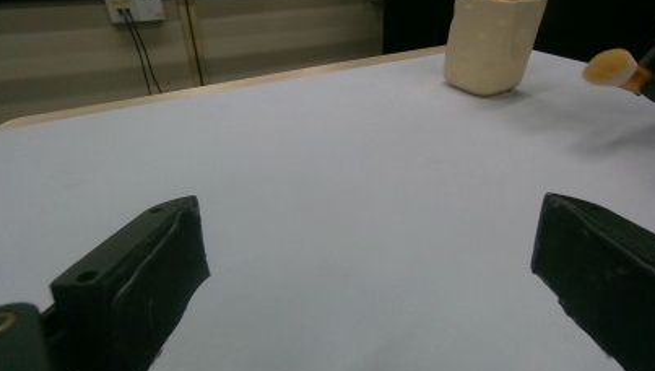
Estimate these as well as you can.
is the held brush at (610, 67) closer than 0.49 m to the camera
Yes or no? -> Yes
How far is the point at (532, 275) away from the held brush at (610, 67) in m? -> About 0.21 m apart.
In the actual world, the point at (202, 20) is how far from the cup at (491, 41) in m? -> 1.27 m
please estimate depth for the point at (532, 275)
Give it in m. -> 0.20 m, roughly.
Checking: how far is the cup at (491, 41) from my camera right now in m? -> It's 0.39 m away.
ok so the point at (307, 217) and the point at (202, 20), which one is further away from the camera in this shot -> The more distant is the point at (202, 20).
